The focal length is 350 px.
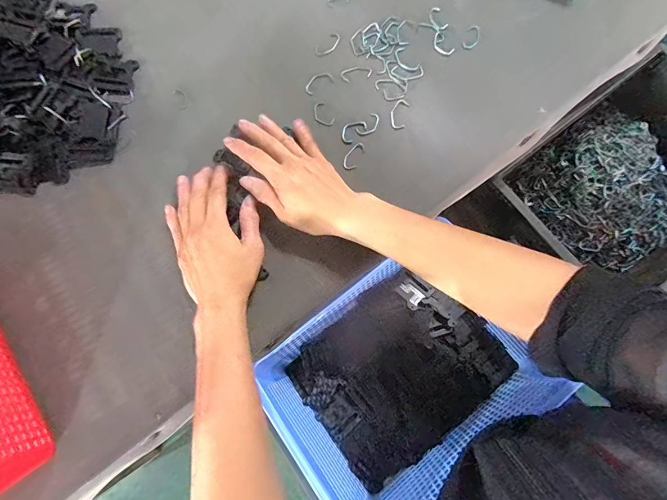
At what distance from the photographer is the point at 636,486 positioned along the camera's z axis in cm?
17.0

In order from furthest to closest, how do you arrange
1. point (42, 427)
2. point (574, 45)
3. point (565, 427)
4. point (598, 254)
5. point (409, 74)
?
point (598, 254)
point (574, 45)
point (409, 74)
point (42, 427)
point (565, 427)

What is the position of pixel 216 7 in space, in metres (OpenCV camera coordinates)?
(-0.151, -0.314, 0.447)

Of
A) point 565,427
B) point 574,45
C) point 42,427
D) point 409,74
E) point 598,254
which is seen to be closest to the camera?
point 565,427

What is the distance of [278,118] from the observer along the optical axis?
406 millimetres

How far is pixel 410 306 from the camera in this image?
0.453 metres

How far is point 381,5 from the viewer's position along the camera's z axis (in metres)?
0.437

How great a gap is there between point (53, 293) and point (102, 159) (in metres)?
0.154

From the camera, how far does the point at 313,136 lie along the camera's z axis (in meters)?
0.394

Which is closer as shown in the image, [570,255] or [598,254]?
[570,255]

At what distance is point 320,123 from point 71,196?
28.8 centimetres

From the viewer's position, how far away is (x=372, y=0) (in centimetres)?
44.0

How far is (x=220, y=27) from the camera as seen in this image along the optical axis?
0.439 metres

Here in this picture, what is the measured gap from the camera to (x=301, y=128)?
38.8 cm

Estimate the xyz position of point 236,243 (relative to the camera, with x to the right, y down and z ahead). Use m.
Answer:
(-0.093, -0.006, 0.332)

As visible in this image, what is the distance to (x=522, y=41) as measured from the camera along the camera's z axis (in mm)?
474

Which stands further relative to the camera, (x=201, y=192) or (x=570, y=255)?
(x=570, y=255)

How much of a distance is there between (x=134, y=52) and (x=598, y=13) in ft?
1.921

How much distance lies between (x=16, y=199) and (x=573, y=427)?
55.3 centimetres

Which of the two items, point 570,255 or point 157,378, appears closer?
point 157,378

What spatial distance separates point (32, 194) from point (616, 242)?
0.753 m

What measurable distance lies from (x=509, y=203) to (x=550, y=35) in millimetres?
239

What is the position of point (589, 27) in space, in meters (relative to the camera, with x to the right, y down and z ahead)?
(0.332, -0.290, 0.450)
